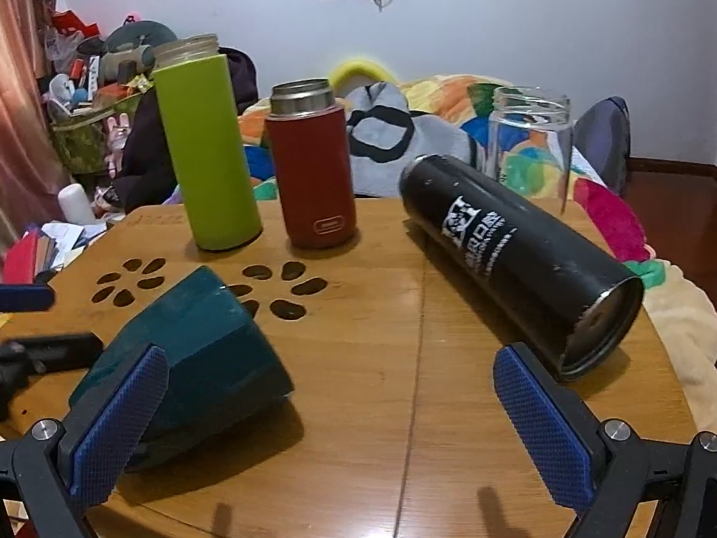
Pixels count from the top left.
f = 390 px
Sweeping across the picture rightward, which of the tall green bottle located at (190, 72) or the red flask gets touched first?

the tall green bottle

If I want a cropped picture showing the tall green bottle located at (190, 72) without the red flask, should I cut from the left or right side?

right

